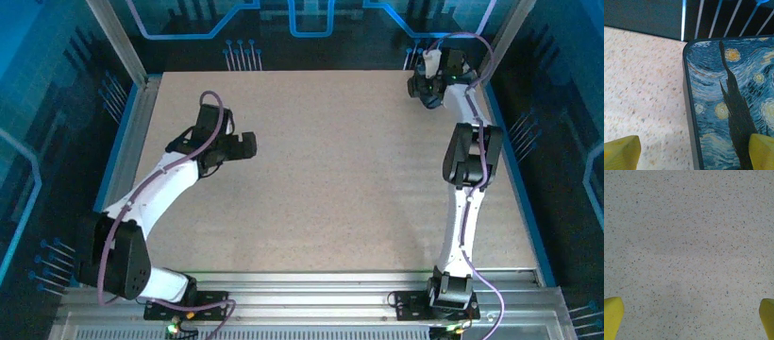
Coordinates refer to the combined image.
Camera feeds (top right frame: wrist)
Query: Is the dark blue swirl-painted box at pixel (750, 91) on the left or right of the gripper as seen in the photo? Reply in plain English.
Result: Looks like right.
Query: Q: Based on the wrist camera image, which vertical direction must the end effector shift to point directly at the dark blue swirl-painted box at pixel (750, 91)? Reply in plain English.
Result: It's up.
Query: depth of the dark blue swirl-painted box at pixel (750, 91)
Roughly is fine. Reply in plain English.
Result: 10 centimeters from the camera.
